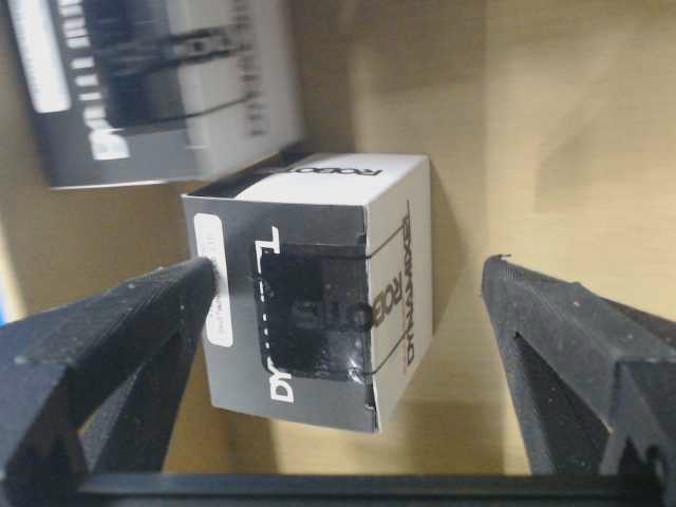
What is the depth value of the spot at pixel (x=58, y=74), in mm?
Around 168 mm.

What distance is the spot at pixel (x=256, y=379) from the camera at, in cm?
I'd estimate 17.2 cm.

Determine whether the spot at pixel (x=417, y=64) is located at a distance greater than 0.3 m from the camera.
No.

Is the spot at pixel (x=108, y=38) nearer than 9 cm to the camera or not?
No.

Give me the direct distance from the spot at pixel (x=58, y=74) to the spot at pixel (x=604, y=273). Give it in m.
Looks like 0.148 m.

